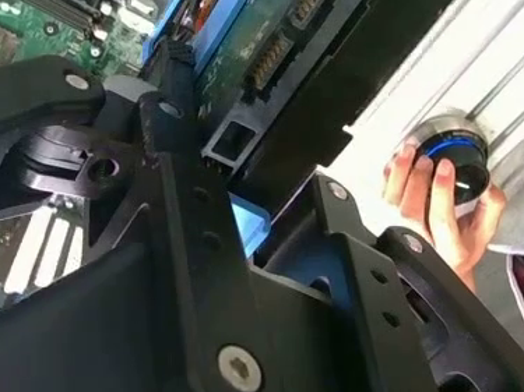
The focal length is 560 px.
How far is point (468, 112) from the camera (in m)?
0.49
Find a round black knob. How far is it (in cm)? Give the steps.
Pixel: (449, 137)
Endpoints: (429, 120), (486, 188)
Size in pixels = √((486 - 429)² + (188 - 120)²) = 89 px
Real size ≈ 7.4 cm
Depth = focal length · real size / size in pixels = 560 · 7.4 / 89 = 46.6 cm
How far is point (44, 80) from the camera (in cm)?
10.4
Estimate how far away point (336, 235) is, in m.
0.10
